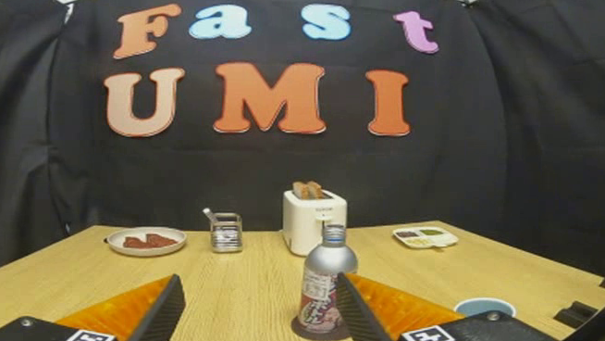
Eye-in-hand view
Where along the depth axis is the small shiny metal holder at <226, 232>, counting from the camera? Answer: Approx. 64.2 cm.
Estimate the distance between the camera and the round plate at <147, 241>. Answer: Approx. 64.3 cm.
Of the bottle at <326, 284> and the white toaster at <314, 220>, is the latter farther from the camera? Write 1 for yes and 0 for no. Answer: 1
